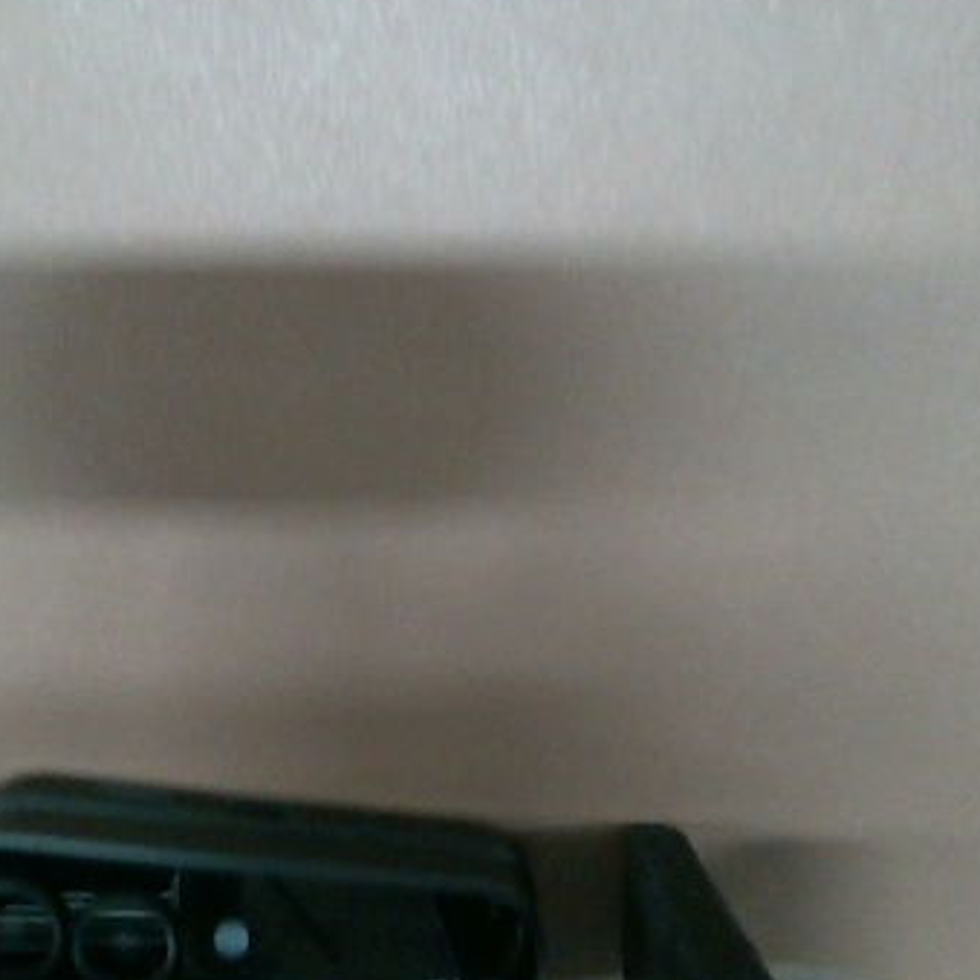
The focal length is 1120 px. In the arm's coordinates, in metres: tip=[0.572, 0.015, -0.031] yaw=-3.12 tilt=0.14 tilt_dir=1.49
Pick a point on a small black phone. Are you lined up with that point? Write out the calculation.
Small black phone: pixel (238, 955)
Going straight down, the gripper lands at: (291, 855)
Offset right in the picture ≈ -0.003 m
Offset up in the picture ≈ 0.011 m (measured in the arm's xy plane; from this camera angle, the point appears below the landing spot)
Picture right, in the arm's axes = (cos(yaw), sin(yaw)) = (cos(-3.12), sin(-3.12)) = (-1.000, -0.022)
Picture up, in the arm's axes = (-sin(yaw), cos(yaw)) = (0.022, -1.000)
Move = offset right × picture right + offset up × picture up = -0.003 × (-1.000, -0.022) + 0.011 × (0.022, -1.000) = (0.003, -0.011) m
Goal = tip + move = (0.572, 0.015) + (0.003, -0.011) = (0.575, 0.004) m
Length of the move = √(0.003² + (-0.011)²) = 0.011 m
Lined up (within 0.02 m)? 0.011 < 0.02, so yes
